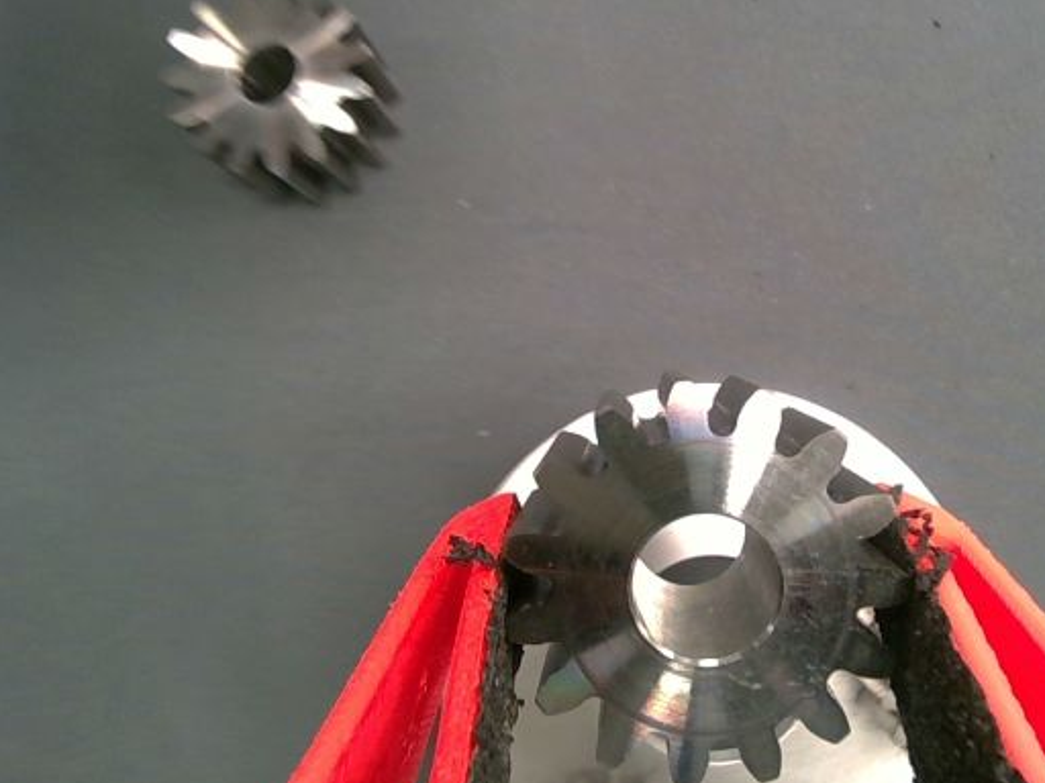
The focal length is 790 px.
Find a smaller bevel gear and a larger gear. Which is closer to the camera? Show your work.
Smaller bevel gear: at (284, 84), depth ~ 19.7 cm
Larger gear: at (703, 578), depth ~ 8.5 cm
Compare the depths: 8.5 < 19.7
Closer to the camera: larger gear
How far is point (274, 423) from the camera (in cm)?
20.5
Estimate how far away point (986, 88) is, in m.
0.213
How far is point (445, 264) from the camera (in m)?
0.210
